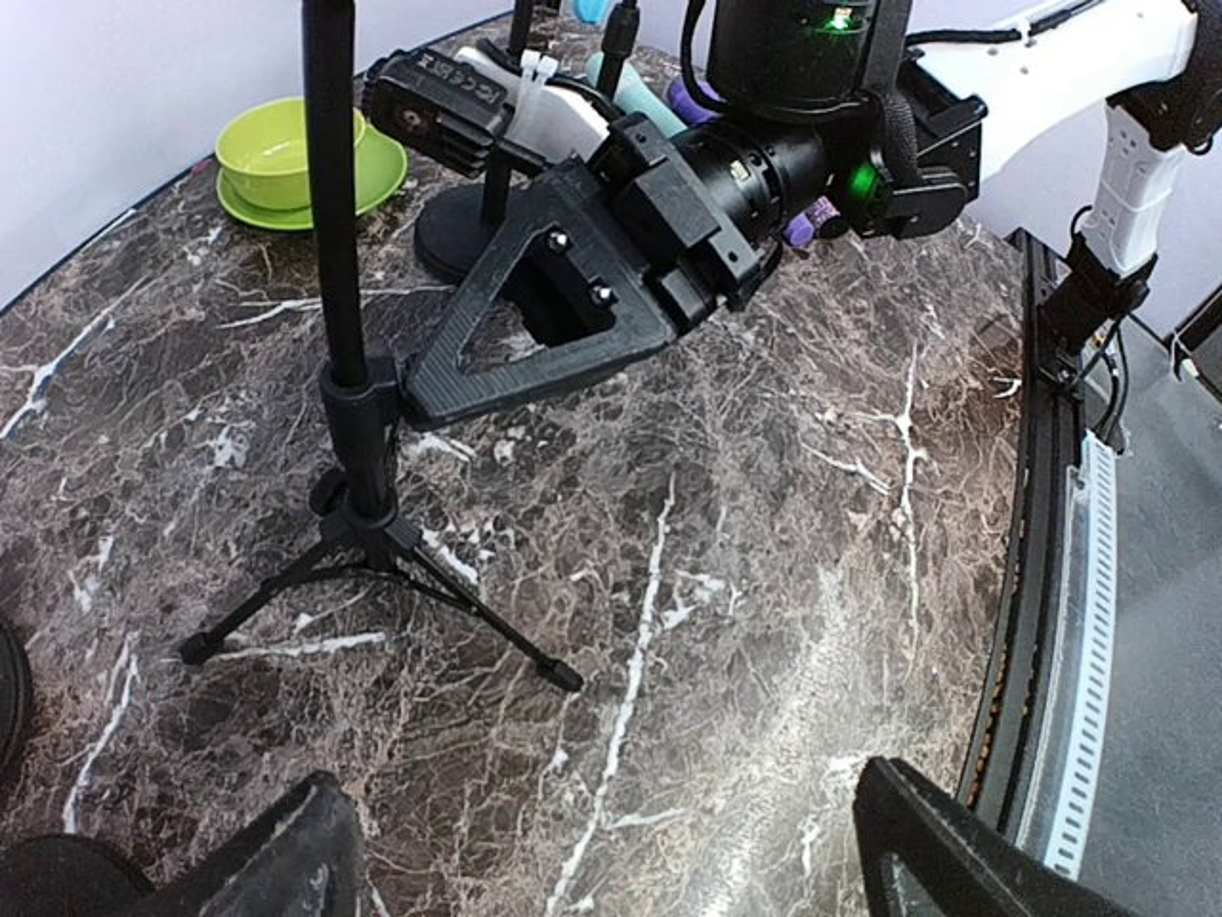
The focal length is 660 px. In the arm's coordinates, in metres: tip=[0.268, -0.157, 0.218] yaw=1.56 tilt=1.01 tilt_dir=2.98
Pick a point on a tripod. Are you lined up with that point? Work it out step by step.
Tripod: pixel (354, 497)
Spot straight below the gripper: (507, 828)
Offset right in the picture ≈ -0.069 m
Offset up in the picture ≈ 0.109 m
Picture right, in the arm's axes = (cos(yaw), sin(yaw)) = (cos(1.56), sin(1.56)) = (0.011, 1.000)
Picture up, in the arm's axes = (-sin(yaw), cos(yaw)) = (-1.000, 0.011)
Move = offset right * picture right + offset up * picture up = -0.069 * (0.011, 1.000) + 0.109 * (-1.000, 0.011) = (-0.110, -0.068) m
New position = tip + move = (0.268, -0.157) + (-0.110, -0.068) = (0.158, -0.225) m
Distance to move = sqrt((-0.110)^2 + (-0.068)^2) = 0.129 m
Lined up (within 0.02 m)? 0.129 >= 0.02, so no
